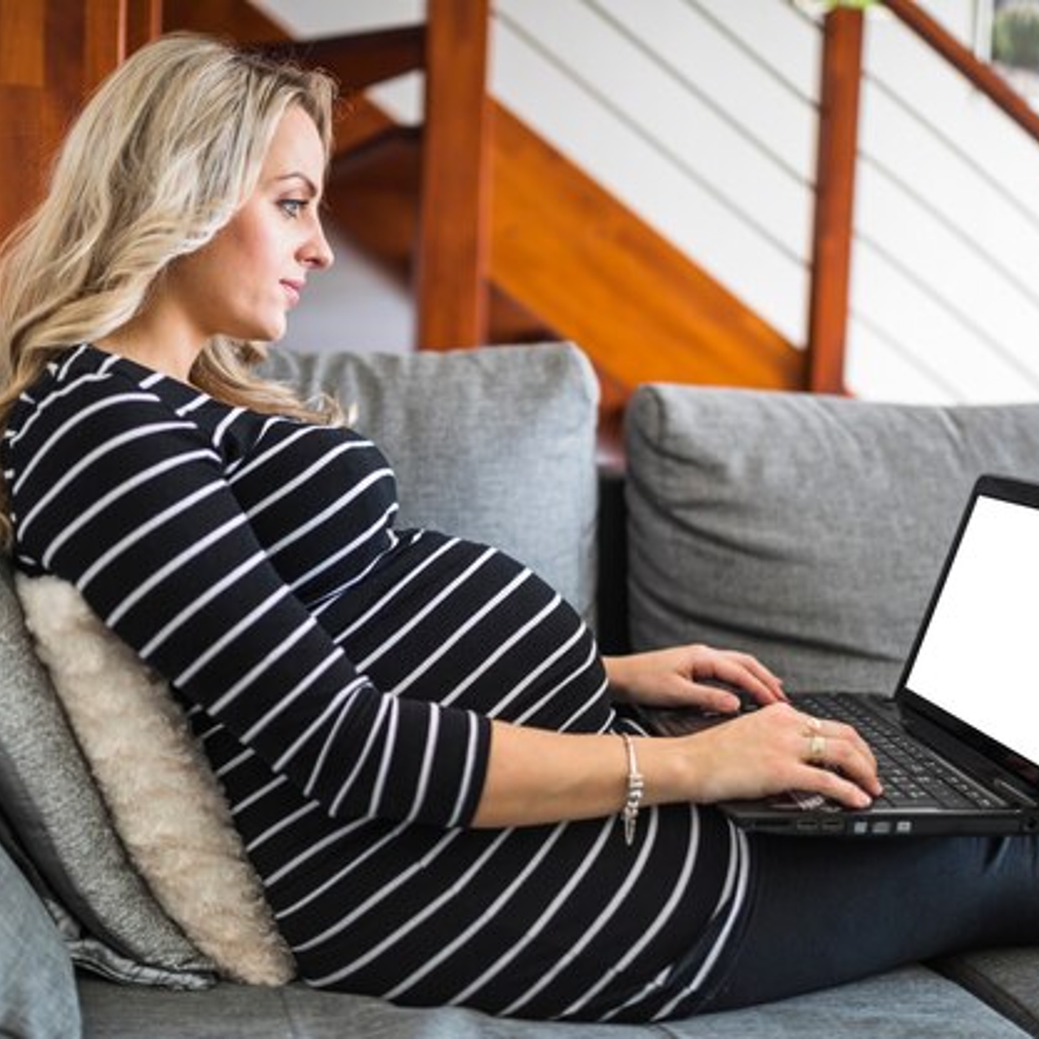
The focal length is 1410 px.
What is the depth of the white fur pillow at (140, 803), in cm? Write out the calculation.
Opposite edges: (63, 582), (243, 983)
Physical span ≈ 31.6 cm
Span in pixels = √((243 - 63)² + (983 - 582)²) = 440 px
Distance = focal length × physical span / span in pixels = 1410 × 31.6 / 440 = 101.3 cm
